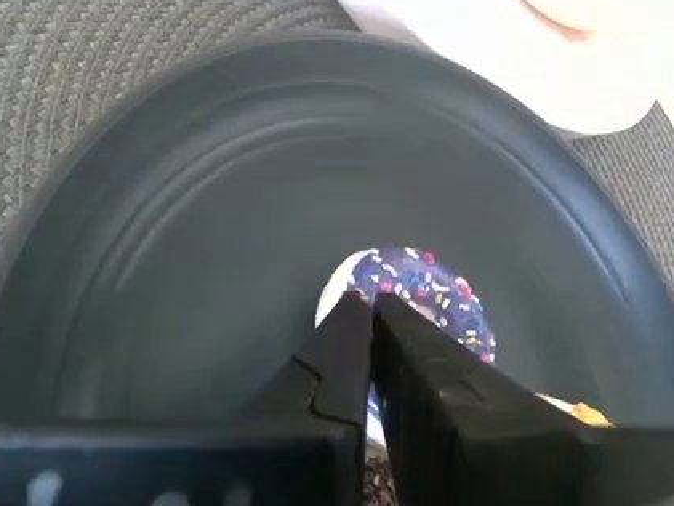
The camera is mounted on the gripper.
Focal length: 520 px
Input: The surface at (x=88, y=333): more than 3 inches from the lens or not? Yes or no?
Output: yes
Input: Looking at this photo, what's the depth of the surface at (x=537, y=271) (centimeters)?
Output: 17.3 centimeters
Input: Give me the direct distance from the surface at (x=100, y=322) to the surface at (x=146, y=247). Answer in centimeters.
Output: 1.9 centimeters
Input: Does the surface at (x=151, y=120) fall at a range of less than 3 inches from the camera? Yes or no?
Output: no
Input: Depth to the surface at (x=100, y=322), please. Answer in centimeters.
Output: 10.0 centimeters
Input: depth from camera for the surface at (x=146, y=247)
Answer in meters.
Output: 0.109 meters
